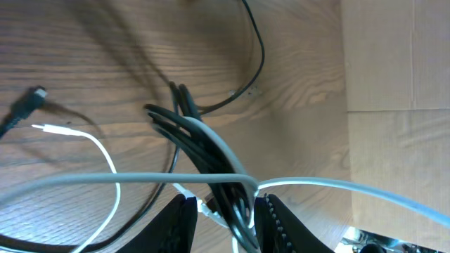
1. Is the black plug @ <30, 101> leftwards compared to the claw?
yes
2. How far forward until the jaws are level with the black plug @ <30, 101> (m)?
Roughly 0.100 m ahead of the tips.
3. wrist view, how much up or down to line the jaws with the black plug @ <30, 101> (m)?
The black plug @ <30, 101> is 0.011 m up.
